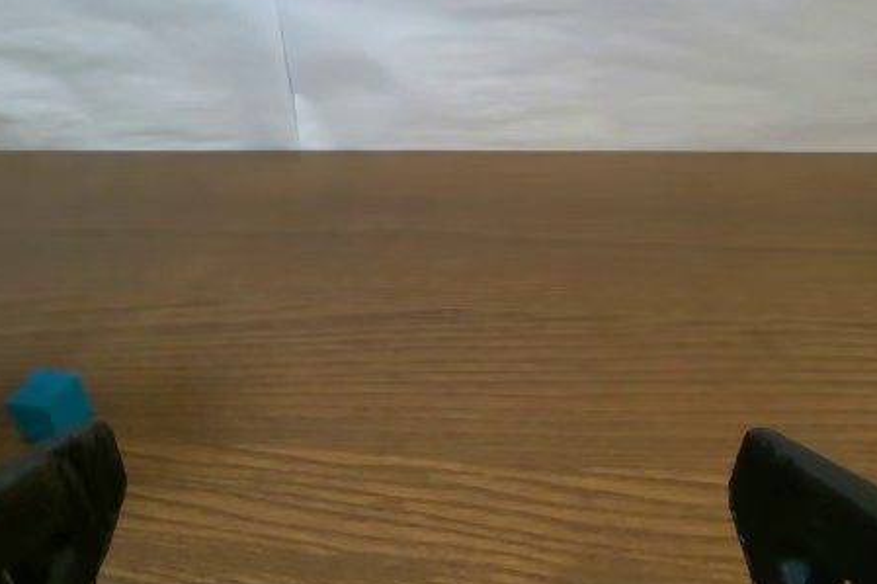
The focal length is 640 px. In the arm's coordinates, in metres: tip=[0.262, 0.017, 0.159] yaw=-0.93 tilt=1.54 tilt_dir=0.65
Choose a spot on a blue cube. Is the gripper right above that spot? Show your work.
Blue cube: pixel (49, 405)
Going straight down, the gripper lands: below the picture
Offset right in the picture ≈ -0.207 m
Offset up in the picture ≈ 0.174 m
Picture right, in the arm's axes = (cos(yaw), sin(yaw)) = (cos(-0.93), sin(-0.93)) = (0.598, -0.802)
Picture up, in the arm's axes = (-sin(yaw), cos(yaw)) = (0.802, 0.598)
Move = offset right * picture right + offset up * picture up = -0.207 * (0.598, -0.802) + 0.174 * (0.802, 0.598) = (0.016, 0.270) m
New position = tip + move = (0.262, 0.017) + (0.016, 0.270) = (0.278, 0.287) m
Distance to move = sqrt(0.016^2 + 0.270^2) = 0.270 m
Lined up (within 0.02 m)? 0.270 >= 0.02, so no
